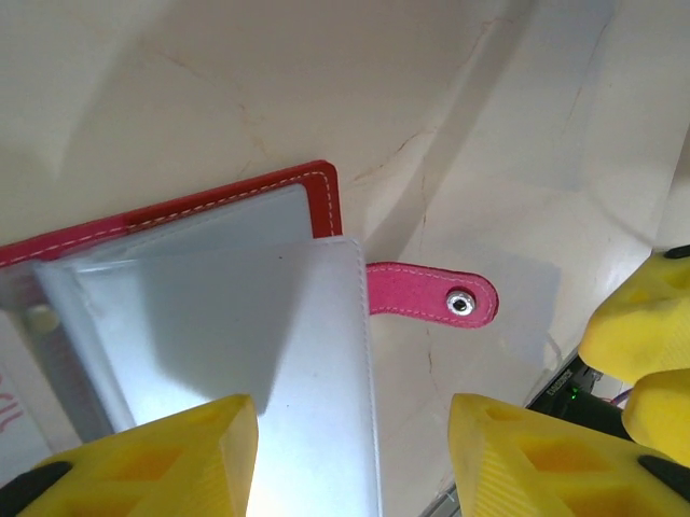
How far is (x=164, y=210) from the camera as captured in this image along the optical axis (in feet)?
0.318

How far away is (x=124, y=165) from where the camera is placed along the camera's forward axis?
0.295 ft

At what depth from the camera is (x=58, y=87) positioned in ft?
0.257

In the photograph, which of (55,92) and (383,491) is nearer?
(55,92)

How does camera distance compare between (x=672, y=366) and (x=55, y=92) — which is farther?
(x=672, y=366)

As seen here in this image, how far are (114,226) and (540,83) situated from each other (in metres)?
0.197

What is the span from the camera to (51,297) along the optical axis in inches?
3.29

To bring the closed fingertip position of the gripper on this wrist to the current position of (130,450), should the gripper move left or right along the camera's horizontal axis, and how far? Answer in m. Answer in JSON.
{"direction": "left", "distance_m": 0.037}

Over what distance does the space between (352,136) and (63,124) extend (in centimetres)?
7.7

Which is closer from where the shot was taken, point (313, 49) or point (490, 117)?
point (313, 49)

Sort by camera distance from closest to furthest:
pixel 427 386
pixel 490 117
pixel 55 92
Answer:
pixel 55 92 → pixel 490 117 → pixel 427 386

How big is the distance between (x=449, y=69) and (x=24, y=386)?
154mm

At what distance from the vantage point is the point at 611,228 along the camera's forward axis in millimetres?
358

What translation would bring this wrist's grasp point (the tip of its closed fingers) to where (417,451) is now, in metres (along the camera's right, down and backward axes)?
(0.038, 0.071, -0.137)

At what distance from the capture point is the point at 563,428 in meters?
0.073

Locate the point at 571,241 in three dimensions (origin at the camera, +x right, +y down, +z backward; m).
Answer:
(0.160, -0.011, -0.298)

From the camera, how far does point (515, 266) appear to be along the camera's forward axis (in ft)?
0.807

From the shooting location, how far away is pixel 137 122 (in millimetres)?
89

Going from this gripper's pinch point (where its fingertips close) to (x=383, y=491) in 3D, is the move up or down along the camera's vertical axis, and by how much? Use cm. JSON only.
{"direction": "down", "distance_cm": 8.6}

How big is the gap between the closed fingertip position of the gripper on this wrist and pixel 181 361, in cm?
4.3

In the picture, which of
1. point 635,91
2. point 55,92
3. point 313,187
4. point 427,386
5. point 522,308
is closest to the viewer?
point 55,92

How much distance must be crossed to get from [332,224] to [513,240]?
141mm

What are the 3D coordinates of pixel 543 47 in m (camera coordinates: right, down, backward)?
(0.091, -0.097, -0.193)

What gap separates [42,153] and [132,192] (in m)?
0.018

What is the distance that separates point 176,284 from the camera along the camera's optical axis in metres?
0.097

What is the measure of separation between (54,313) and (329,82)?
0.089 metres

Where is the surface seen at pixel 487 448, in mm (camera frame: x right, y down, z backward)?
(24, 32, -70)
